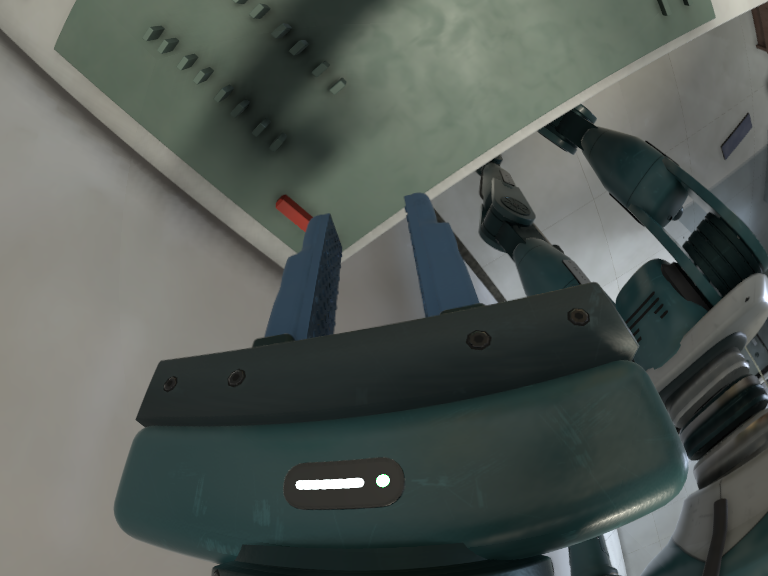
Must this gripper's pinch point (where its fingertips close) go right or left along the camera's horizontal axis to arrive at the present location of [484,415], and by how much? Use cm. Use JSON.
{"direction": "right", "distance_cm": 2.1}

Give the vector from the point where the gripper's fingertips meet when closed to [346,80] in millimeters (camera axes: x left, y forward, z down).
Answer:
(25, 85, -138)

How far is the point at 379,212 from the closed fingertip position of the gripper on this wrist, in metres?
0.180

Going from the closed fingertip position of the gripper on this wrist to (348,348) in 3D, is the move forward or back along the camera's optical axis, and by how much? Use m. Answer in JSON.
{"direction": "back", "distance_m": 0.084}

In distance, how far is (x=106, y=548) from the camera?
10.6cm

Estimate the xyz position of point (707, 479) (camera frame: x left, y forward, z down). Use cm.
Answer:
(-35.6, 20.3, 21.1)

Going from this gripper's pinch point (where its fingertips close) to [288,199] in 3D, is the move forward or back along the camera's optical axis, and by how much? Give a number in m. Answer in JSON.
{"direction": "forward", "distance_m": 0.153}

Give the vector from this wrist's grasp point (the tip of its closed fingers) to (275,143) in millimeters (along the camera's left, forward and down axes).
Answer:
(83, 100, -89)

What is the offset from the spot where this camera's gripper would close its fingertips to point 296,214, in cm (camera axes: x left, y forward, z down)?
(7.7, 15.7, -4.0)

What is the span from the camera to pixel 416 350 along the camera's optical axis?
2.43 inches

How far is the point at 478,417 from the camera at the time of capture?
0.048 meters

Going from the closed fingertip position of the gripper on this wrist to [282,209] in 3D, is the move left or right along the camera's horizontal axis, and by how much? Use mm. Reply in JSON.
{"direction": "left", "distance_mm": 90}

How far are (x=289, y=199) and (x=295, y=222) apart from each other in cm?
2.3

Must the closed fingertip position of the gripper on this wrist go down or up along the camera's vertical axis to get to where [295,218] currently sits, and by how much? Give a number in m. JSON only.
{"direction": "up", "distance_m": 0.037}

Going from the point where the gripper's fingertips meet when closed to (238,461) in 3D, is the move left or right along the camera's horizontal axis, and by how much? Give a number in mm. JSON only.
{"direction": "left", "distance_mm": 20}

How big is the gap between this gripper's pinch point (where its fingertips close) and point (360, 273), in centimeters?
40.5

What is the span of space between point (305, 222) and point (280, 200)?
0.108 feet

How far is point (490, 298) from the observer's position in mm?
1421

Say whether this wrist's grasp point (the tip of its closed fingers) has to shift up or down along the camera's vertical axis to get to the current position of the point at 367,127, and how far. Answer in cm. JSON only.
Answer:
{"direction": "up", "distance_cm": 10.7}

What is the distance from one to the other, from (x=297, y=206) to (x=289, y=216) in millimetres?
12
